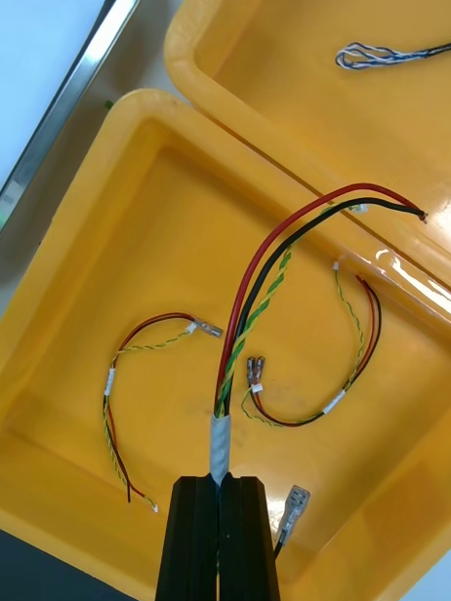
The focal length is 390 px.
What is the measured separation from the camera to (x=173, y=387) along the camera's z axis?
0.310 meters

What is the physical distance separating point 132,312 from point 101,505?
0.165 metres

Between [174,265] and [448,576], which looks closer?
[174,265]

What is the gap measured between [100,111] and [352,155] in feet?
0.585

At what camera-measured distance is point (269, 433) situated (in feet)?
1.050

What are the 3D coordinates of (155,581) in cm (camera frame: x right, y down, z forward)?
(-5.3, 21.5, 28.9)

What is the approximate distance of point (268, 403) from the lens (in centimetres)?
31.3

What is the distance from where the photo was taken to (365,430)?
1.051 ft

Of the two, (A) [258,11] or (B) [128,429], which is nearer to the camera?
(A) [258,11]

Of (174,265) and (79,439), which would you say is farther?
(79,439)

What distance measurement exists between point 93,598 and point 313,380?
0.979ft

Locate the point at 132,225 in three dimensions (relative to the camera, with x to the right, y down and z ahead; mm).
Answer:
(-68, -54, 280)

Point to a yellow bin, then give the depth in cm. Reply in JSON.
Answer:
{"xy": [82, 282], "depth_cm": 28.9}

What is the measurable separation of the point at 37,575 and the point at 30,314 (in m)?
0.283

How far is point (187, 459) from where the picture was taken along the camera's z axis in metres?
0.326

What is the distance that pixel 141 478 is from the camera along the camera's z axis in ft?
1.085

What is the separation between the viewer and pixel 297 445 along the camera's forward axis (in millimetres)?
323

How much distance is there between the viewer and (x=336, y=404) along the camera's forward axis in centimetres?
31.4
